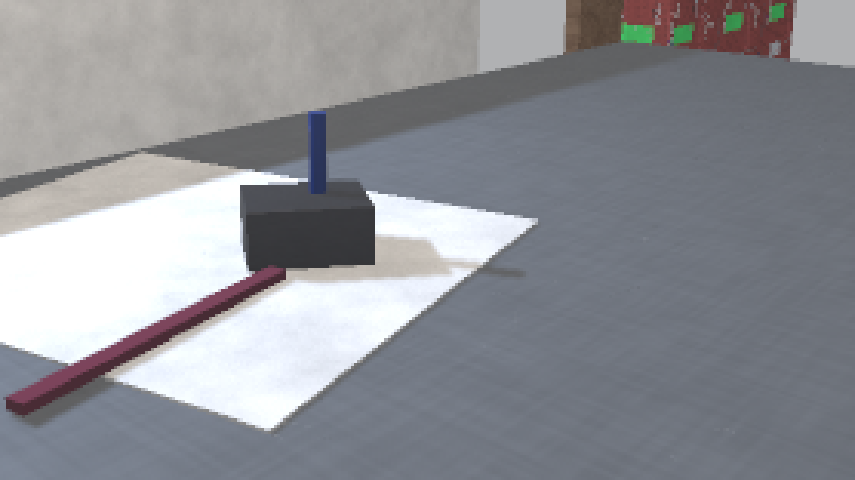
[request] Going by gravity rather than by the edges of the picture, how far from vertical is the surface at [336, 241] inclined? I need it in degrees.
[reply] 0°
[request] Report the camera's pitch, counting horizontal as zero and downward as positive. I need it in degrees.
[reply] 20°
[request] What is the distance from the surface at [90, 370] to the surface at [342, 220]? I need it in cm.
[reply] 16.8 centimeters
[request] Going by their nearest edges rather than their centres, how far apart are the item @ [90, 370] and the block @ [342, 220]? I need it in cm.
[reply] 0.6 centimeters
